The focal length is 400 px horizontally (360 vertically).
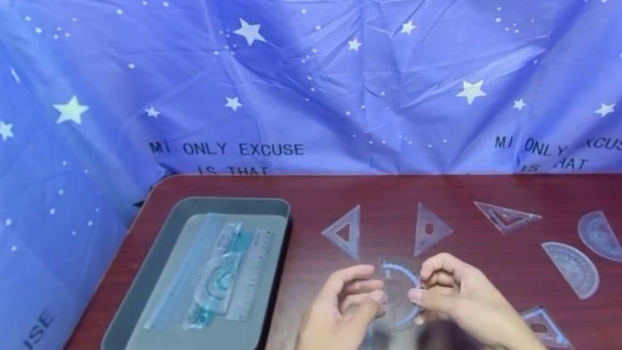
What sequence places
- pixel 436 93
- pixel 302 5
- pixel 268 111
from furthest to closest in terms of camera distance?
pixel 268 111 > pixel 436 93 > pixel 302 5

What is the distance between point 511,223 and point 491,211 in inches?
1.57

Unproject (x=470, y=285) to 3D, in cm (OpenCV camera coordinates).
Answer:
(16.7, 13.0, 40.6)

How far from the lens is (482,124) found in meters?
0.640

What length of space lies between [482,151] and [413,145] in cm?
13.0

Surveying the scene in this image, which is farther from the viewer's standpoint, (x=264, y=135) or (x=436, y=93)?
(x=264, y=135)

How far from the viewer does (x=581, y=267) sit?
0.550 m

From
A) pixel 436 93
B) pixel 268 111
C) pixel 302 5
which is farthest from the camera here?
pixel 268 111

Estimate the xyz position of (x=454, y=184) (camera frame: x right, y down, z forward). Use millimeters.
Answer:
(266, 19, 716)

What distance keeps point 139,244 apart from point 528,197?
0.648 metres

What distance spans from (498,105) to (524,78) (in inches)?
2.43

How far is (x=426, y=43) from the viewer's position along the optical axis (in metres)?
0.551

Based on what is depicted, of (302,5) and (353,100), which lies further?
(353,100)

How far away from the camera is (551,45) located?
0.525 metres

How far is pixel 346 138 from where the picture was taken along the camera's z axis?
0.693 m

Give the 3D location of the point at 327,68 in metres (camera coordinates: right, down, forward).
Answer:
(0.024, -0.173, 0.584)

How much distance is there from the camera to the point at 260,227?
0.688 meters

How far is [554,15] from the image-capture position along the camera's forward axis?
48.1 cm

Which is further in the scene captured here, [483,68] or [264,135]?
[264,135]

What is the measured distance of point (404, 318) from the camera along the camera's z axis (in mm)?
434

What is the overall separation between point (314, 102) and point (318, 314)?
37.4 cm

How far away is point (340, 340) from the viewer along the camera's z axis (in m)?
0.379

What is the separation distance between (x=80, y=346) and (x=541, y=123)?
2.470 ft
